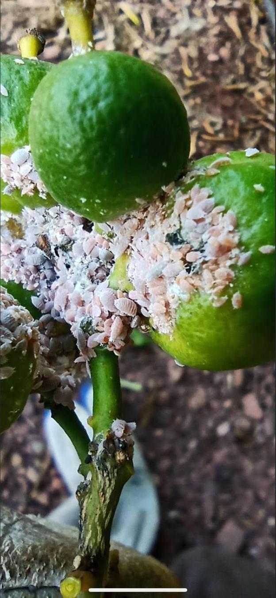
camera range to point <238, 225> = 12.8 centimetres
estimated depth of the green stem located at <105, 390> = 14.8 centimetres
camera depth of point <94, 502> = 13.9 centimetres
the green lime fruit located at <106, 133> depth value = 12.3 centimetres
Euclidean the green stem located at <105, 390>–the green lime fruit located at <106, 133> = 4.9 centimetres
point <127, 287> z distance from camera = 14.2 centimetres
point <107, 468> z-depth = 14.0 centimetres
